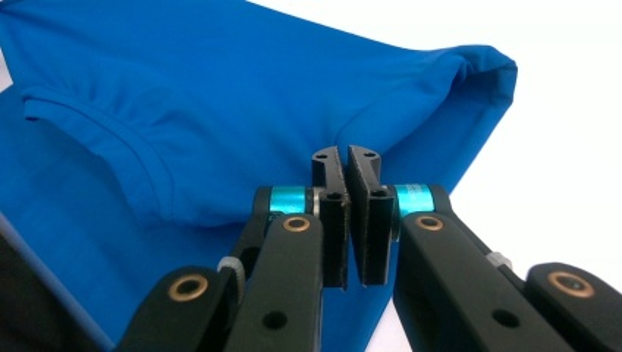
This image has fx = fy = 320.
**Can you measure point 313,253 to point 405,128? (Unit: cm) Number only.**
14.6

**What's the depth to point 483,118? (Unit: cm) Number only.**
22.2

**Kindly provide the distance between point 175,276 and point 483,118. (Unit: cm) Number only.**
22.7

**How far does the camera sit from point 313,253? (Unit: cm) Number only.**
6.5

